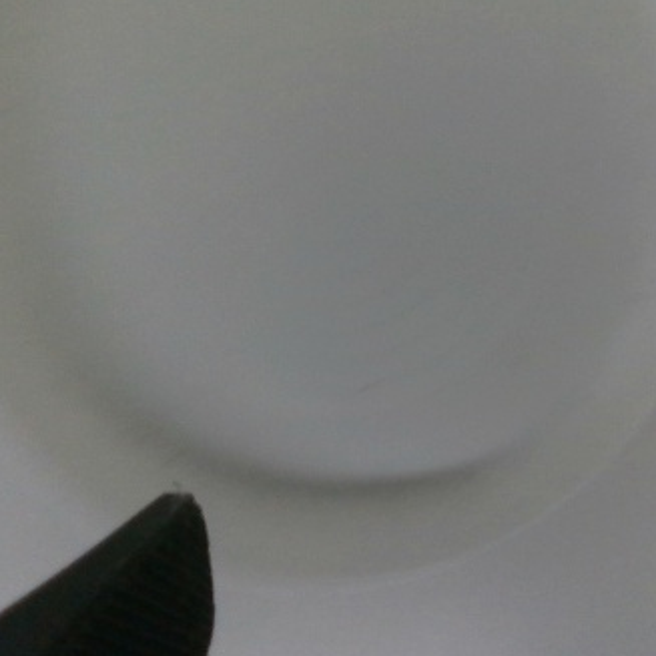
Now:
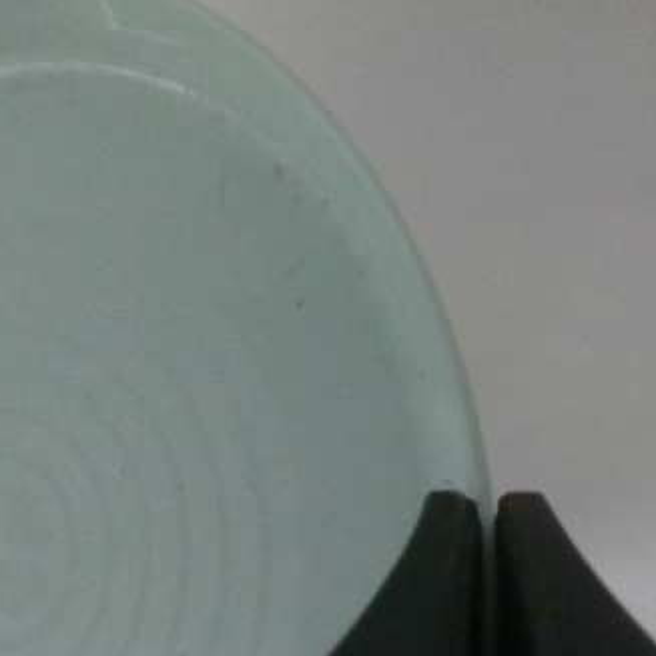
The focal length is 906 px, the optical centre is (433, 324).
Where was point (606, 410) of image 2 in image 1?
out of view
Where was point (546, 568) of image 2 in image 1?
on the gripper
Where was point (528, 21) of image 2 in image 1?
out of view
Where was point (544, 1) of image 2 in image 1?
out of view
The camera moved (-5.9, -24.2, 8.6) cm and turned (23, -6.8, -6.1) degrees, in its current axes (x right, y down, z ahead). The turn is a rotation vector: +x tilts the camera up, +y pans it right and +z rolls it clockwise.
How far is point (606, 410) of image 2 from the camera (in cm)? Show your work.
Match in image 1: out of view, so can't triangulate
Estimated depth ≈ 22.1 cm
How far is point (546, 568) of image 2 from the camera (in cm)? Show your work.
Match in image 1: it moves with the camera, so can't triangulate
Estimated depth ≈ 9.4 cm
